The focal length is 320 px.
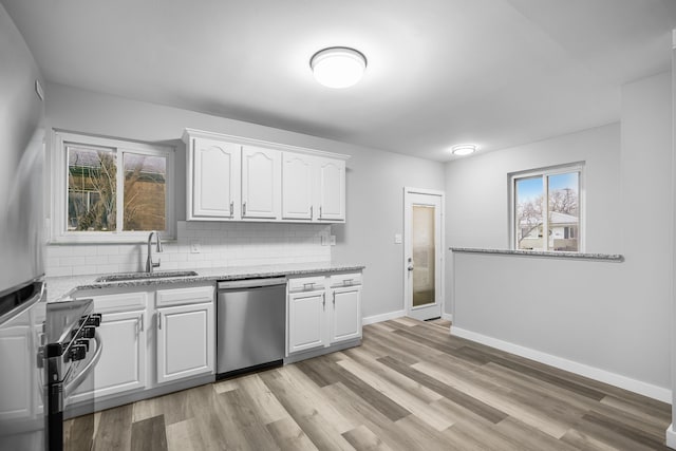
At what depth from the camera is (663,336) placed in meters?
2.43

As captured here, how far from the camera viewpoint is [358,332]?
356cm

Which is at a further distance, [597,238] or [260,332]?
[597,238]

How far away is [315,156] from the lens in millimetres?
3641

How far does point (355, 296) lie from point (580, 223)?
3058mm

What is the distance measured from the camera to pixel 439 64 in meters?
2.40

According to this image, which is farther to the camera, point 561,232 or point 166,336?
point 561,232

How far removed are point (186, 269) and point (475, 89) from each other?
10.5ft

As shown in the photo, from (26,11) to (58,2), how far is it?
9.1 inches

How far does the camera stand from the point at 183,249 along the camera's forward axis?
3135 millimetres

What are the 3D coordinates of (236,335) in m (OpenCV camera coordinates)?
(-0.89, 0.96, 2.75)

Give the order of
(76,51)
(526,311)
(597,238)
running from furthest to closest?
(597,238) > (526,311) > (76,51)

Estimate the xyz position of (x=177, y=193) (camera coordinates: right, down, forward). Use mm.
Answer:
(-1605, -318, 3174)

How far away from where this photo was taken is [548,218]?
442 cm

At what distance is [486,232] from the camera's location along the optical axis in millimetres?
4965

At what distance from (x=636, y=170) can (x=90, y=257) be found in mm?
4615

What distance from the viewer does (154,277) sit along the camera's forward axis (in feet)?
8.84

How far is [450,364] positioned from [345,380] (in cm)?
106

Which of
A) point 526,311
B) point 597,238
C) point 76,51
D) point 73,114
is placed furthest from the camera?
point 597,238

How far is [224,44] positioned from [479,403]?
3.14 metres

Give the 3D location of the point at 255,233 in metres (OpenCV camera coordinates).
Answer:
(-0.93, 0.10, 3.57)

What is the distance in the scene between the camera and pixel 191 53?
2.27 meters

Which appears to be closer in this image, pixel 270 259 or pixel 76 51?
pixel 76 51
